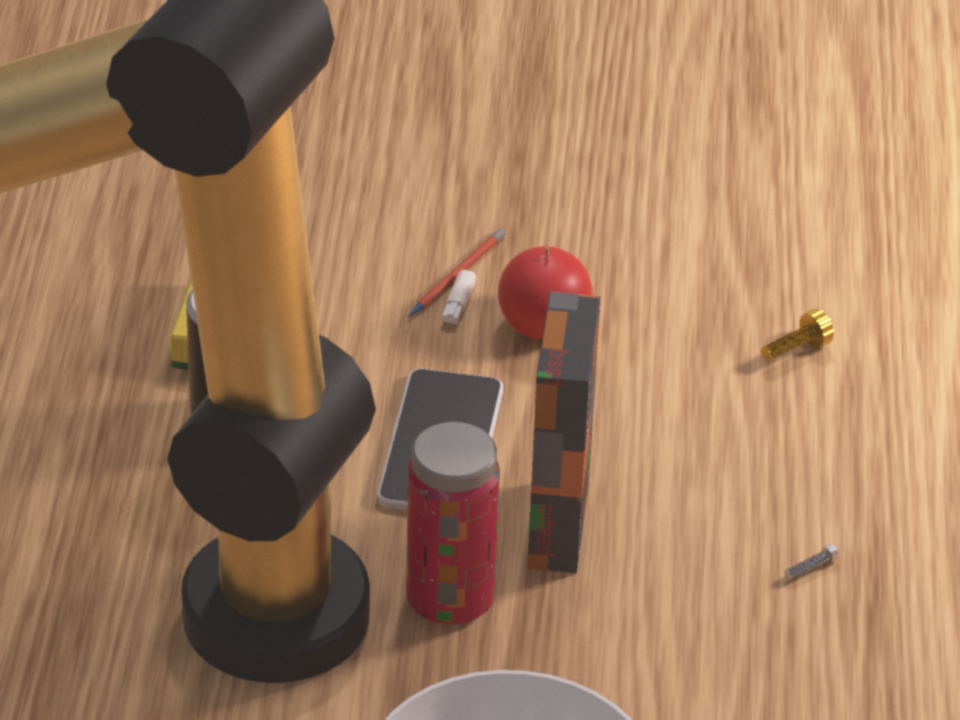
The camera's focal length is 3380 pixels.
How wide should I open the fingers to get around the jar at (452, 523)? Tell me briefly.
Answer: Maybe 6 cm.
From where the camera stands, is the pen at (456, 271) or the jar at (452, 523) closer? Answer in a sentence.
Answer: The nearer one is the jar.
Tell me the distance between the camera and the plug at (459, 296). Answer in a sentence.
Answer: It's 259 cm away.
